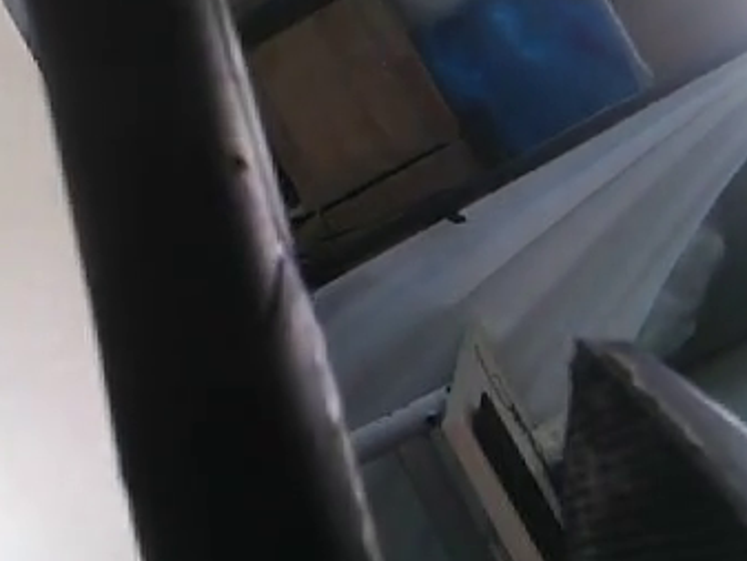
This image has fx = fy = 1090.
In the end effector frame, the vertical misalignment between the approach axis and the black handle at pixel 202,309 is 1.0 inches up.
The black handle at pixel 202,309 has a depth from the camera of 3.5 inches.
The left/right gap between the gripper fingers and the black handle at pixel 202,309 measures 0.3 inches to the left.
